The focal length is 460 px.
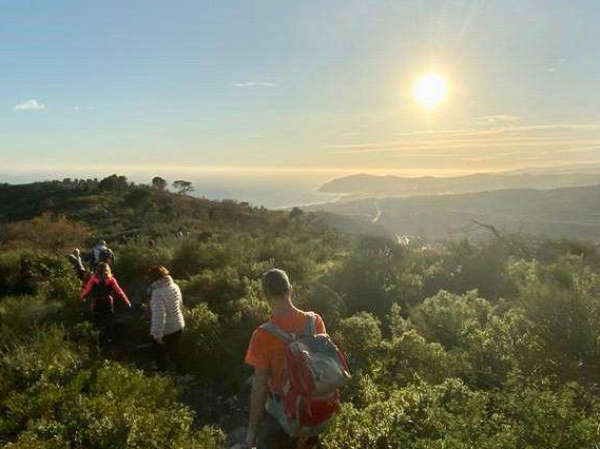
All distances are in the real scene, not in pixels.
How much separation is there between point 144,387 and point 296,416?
295 centimetres

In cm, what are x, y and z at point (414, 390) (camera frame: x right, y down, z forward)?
(115, 168, 461)

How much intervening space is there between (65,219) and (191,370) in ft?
91.2

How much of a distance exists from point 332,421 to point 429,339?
120 inches

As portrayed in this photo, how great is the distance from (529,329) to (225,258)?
8768 millimetres

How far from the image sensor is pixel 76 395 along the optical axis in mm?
4908

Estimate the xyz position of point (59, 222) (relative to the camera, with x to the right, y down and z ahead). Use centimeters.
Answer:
(-1381, -4, 2589)

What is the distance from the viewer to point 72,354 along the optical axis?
22.0 ft

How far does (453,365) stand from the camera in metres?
5.01

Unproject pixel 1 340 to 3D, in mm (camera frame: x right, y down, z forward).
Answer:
(-4862, 1901, 7121)

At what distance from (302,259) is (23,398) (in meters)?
8.19

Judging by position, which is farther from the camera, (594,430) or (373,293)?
(373,293)

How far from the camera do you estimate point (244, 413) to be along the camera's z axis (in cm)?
593

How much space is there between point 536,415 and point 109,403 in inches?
159

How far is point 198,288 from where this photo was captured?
33.6ft

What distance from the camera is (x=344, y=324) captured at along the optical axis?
7.01m

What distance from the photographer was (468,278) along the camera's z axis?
10488mm

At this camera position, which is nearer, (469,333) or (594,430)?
(594,430)

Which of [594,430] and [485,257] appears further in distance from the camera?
[485,257]

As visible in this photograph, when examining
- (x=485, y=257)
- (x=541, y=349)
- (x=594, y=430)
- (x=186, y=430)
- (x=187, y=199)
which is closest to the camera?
(x=594, y=430)

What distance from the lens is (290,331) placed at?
3.63 m

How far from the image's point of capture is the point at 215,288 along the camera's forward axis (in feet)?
33.4

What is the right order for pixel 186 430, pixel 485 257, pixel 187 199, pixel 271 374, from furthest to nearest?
1. pixel 187 199
2. pixel 485 257
3. pixel 186 430
4. pixel 271 374
